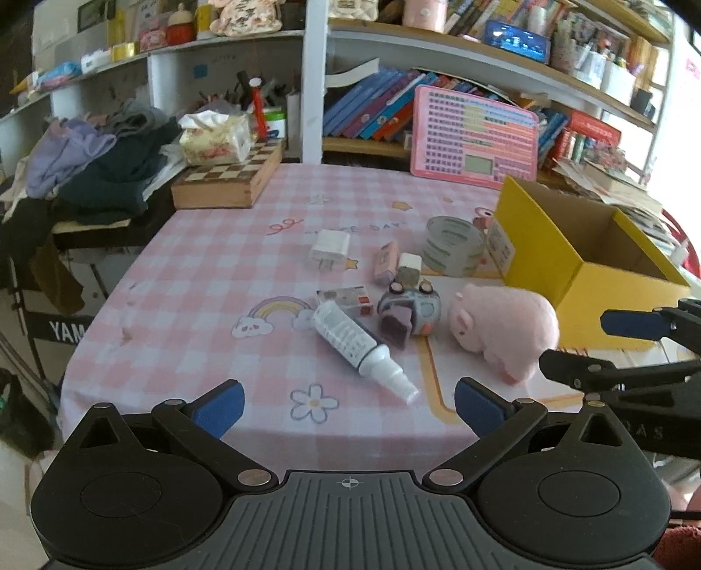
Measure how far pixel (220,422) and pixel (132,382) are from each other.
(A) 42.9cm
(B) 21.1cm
(B) 21.1cm
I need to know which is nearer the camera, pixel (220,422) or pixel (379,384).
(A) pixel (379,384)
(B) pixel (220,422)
(B) pixel (220,422)
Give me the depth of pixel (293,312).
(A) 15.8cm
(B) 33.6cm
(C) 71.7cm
(B) 33.6cm
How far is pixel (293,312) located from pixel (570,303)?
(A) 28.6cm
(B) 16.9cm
(A) 28.6cm
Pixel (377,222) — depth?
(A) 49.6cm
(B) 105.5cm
(A) 49.6cm
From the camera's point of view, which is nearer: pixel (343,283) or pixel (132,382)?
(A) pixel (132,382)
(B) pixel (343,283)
(A) pixel (132,382)
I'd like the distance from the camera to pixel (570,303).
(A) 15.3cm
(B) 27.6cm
(B) 27.6cm
